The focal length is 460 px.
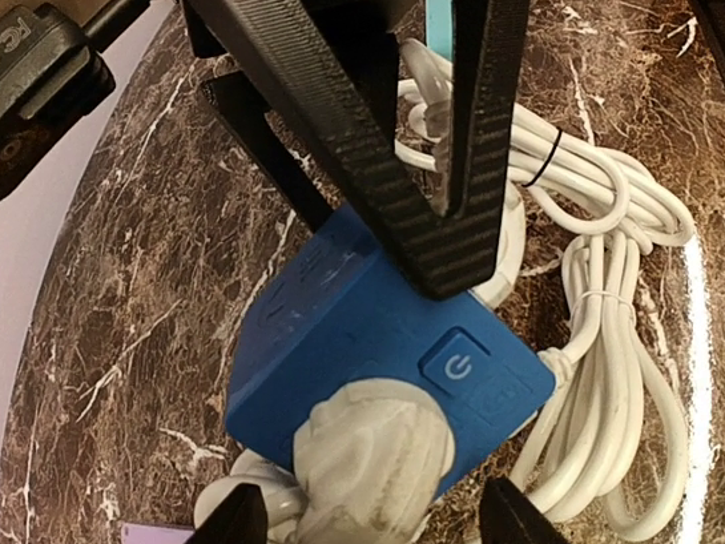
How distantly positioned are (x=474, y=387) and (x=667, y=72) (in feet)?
1.007

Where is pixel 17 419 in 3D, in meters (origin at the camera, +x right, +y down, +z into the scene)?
(-0.396, 0.172, 0.403)

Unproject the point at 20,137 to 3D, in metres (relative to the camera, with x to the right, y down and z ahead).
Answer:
(-0.079, -0.031, 0.082)

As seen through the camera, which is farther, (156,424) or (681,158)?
(156,424)

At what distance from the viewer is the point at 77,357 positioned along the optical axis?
0.389 m

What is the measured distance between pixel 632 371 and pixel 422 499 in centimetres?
8.4

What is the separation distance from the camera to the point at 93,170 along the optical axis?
51.5 cm

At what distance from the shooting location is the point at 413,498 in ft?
0.249

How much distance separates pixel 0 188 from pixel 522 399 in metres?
0.141

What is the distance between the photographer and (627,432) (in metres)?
0.112

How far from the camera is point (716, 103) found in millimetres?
235

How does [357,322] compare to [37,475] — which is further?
[37,475]

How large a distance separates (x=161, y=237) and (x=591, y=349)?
0.373m

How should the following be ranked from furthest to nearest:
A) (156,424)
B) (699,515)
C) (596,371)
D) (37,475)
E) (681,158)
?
1. (37,475)
2. (156,424)
3. (681,158)
4. (699,515)
5. (596,371)

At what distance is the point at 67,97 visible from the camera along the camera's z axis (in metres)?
0.084

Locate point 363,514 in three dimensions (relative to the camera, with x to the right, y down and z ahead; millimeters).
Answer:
(0, 42, 73)

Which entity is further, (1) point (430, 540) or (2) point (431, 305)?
(1) point (430, 540)

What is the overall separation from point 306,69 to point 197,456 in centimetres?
30.3

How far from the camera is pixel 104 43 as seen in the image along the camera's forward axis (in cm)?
8.9

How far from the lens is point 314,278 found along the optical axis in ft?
0.344

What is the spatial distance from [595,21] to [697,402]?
0.961ft

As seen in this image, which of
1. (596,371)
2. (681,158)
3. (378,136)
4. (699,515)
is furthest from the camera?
(681,158)

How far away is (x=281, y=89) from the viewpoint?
0.066 meters
